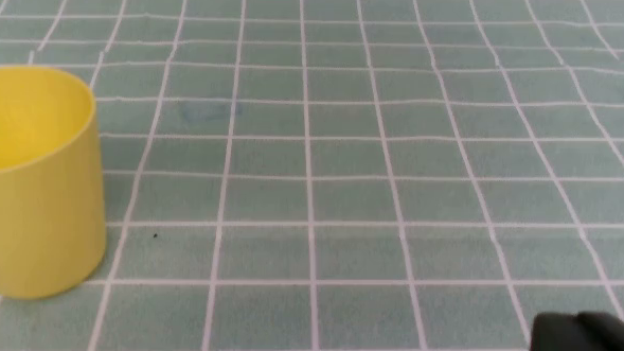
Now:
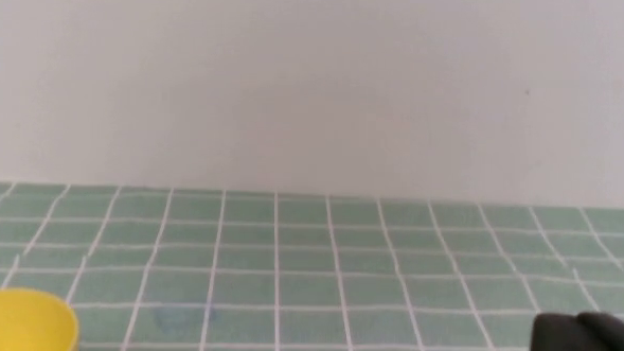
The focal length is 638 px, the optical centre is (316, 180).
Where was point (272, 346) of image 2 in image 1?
[302, 138]
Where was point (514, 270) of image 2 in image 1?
[561, 64]
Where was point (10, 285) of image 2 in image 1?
hidden
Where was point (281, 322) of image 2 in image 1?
[310, 116]
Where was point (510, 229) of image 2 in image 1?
[558, 22]
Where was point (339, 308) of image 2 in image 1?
[371, 102]
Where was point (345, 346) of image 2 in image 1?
[378, 138]
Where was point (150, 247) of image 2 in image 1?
[170, 43]
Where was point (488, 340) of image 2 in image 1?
[530, 131]
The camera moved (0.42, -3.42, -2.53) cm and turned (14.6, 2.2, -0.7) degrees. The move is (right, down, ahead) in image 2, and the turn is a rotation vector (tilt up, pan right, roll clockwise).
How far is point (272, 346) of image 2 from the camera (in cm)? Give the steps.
Same point in image 1: (302, 138)
Lens distortion: small
Without the rotation = (302, 138) rotated by (-14.6, -2.2, 0.7) degrees = (276, 302)
Disparity in y = 302 - 346 = -44 px
Pixels from centre = 302 - 180 = 122 px
Depth = (focal length · move down - pixels from centre · move ahead) / disparity = (638 · (-3.42) - 122 · (-2.53)) / (-44) = (-2181.96 - (-308.66)) / (-44) = -1873.3 / (-44) = 42.6 cm
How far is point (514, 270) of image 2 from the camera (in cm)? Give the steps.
Same point in image 1: (561, 64)
Lens distortion: small
Without the rotation = (561, 64) rotated by (-14.6, -2.2, 0.7) degrees = (531, 231)
Disparity in y = 231 - 270 = -39 px
Pixels from centre = 231 - 180 = 51 px
Depth = (focal length · move down - pixels from centre · move ahead) / disparity = (638 · (-3.42) - 51 · (-2.53)) / (-39) = (-2181.96 - (-129.03)) / (-39) = -2052.93 / (-39) = 52.6 cm
